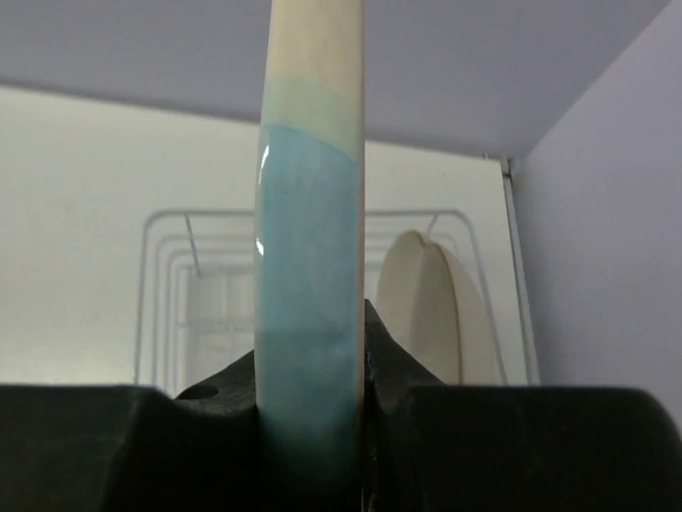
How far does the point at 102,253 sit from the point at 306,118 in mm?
479

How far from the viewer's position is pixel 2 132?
51.4 cm

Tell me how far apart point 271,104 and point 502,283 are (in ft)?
1.765

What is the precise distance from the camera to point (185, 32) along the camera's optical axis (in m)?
0.466

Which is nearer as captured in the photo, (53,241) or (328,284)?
(328,284)

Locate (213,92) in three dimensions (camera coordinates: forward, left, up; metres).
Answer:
(0.543, 0.150, 0.192)

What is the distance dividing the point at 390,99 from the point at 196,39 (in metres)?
0.224

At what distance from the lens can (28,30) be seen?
0.470 metres

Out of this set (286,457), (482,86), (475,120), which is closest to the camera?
(286,457)

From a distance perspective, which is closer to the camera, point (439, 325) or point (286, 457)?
point (286, 457)

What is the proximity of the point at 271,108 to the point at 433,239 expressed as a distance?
511 millimetres

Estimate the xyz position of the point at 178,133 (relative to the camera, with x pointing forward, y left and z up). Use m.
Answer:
(0.556, 0.195, 0.147)

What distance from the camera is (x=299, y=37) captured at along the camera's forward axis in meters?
0.077

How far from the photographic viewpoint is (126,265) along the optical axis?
487 millimetres

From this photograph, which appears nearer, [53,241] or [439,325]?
[439,325]

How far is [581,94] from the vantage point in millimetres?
528

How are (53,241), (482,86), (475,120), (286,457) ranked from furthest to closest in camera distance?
(475,120)
(482,86)
(53,241)
(286,457)

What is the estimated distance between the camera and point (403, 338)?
0.361m

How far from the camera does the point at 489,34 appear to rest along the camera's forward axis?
1.494 feet

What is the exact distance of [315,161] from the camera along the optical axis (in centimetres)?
7.3

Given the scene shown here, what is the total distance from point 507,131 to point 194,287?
1.416 feet

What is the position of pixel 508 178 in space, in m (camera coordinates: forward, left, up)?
(0.648, -0.239, 0.111)

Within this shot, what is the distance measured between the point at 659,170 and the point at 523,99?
0.585ft
